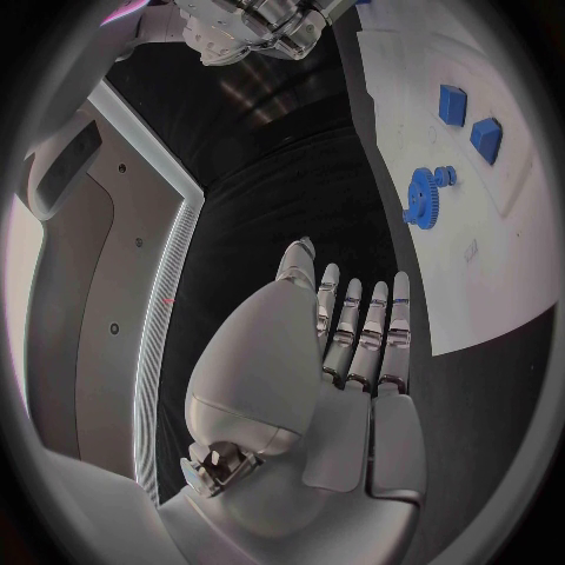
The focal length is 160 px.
How far away from the viewer does the point at (253, 166) sit? 4.0 feet
How far away from the viewer does the point at (371, 194) sit? 2.0 feet
How far away from the viewer does the point at (254, 146) sit? 3.6 feet
How far away from the viewer does the point at (172, 285) sit? 4.1 feet
How far away from the viewer does the point at (203, 211) sit? 4.9 feet
